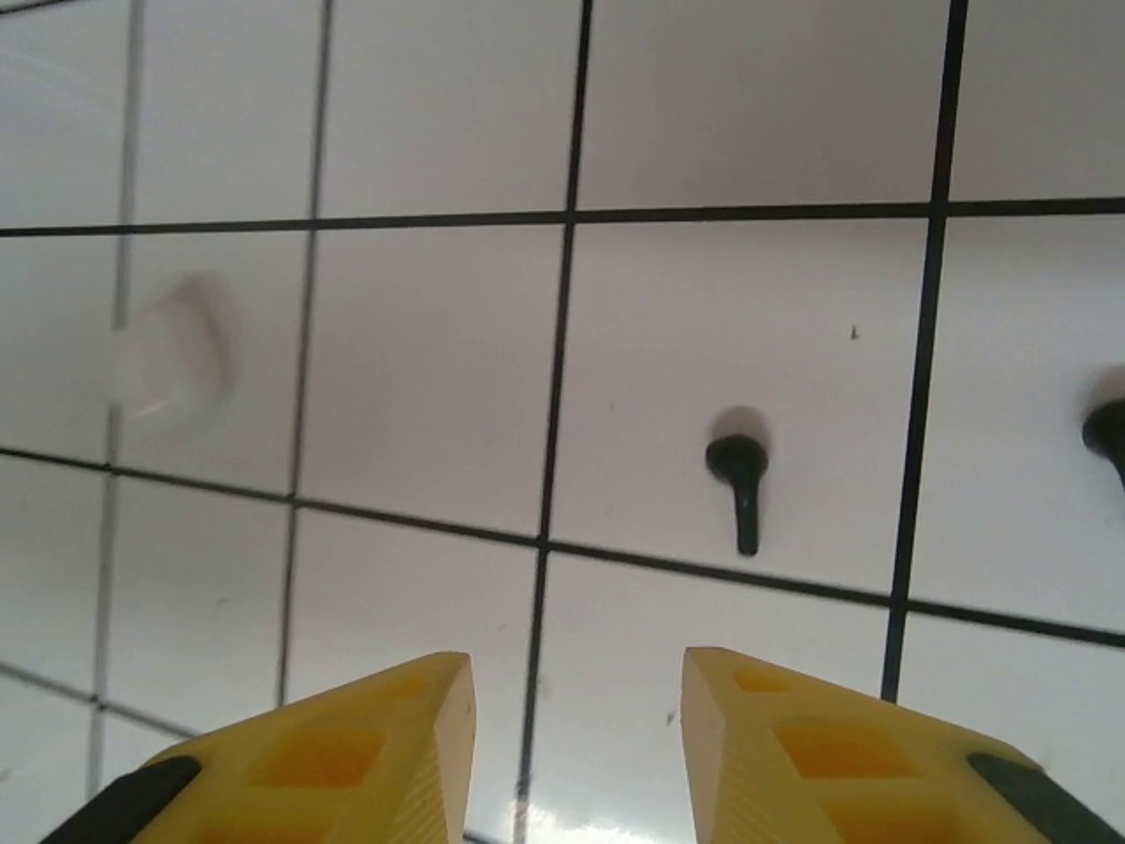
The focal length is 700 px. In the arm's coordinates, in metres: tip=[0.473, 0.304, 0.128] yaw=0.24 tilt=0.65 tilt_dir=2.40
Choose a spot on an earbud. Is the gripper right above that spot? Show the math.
Earbud: at (739, 480)
Going straight down, the gripper lands at: (726, 572)
Error right in the picture ≈ 0.006 m
Error up in the picture ≈ 0.026 m
Picture right, in the arm's axes = (cos(yaw), sin(yaw)) = (cos(0.24), sin(0.24)) = (0.971, 0.238)
Picture up, in the arm's axes = (-sin(yaw), cos(yaw)) = (-0.238, 0.971)
Move = error right × picture right + error up × picture up = 0.006 × (0.971, 0.238) + 0.026 × (-0.238, 0.971) = (0.000, 0.027) m
New position = tip + move = (0.473, 0.304) + (0.000, 0.027) = (0.473, 0.331) m
Length of the move = √(0.000² + 0.027²) = 0.027 m
Lined up (within 0.02 m)? 0.027 ≥ 0.02, so no
